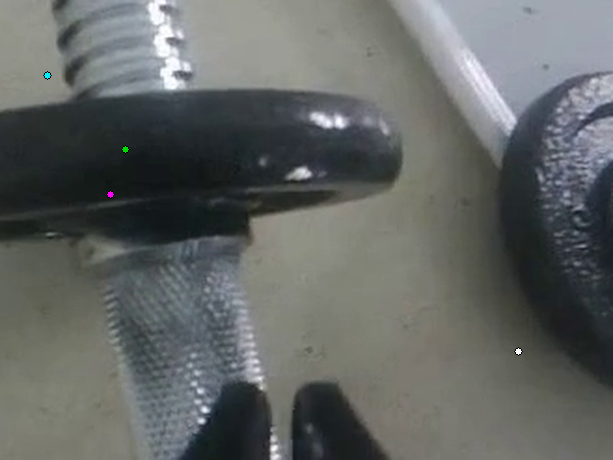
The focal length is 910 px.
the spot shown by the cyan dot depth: 0.22 m.
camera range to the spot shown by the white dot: 0.24 m.
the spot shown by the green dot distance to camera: 0.12 m.
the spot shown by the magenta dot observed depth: 0.13 m.
